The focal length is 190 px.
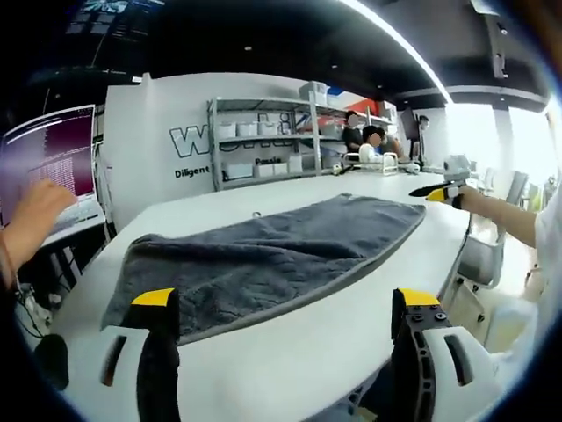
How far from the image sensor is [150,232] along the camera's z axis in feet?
1.49

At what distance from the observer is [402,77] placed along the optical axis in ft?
9.35

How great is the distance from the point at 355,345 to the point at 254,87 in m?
3.47

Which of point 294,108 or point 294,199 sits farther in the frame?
point 294,108

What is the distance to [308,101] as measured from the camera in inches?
101.64

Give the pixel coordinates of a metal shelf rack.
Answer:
(263, 141)

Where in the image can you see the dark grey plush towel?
(272, 255)

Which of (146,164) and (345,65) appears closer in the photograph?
(146,164)

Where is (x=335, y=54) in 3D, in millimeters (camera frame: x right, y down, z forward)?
(874, -2696, 2267)

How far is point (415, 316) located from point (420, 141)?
2.50 metres

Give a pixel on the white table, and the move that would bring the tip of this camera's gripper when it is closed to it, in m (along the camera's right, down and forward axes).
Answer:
(290, 352), offset (0.008, 0.068, -0.001)

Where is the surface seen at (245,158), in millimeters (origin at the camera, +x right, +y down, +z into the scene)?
(-628, -843, 2891)

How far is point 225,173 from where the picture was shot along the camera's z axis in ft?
8.22

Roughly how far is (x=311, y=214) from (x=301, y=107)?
9.893 ft

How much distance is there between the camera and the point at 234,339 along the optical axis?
13.8 centimetres

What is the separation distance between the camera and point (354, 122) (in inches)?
114.38

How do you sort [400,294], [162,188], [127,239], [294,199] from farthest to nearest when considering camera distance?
1. [162,188]
2. [294,199]
3. [127,239]
4. [400,294]

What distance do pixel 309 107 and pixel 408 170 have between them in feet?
7.09

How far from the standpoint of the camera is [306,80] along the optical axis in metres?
3.12

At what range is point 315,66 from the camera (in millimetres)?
2642
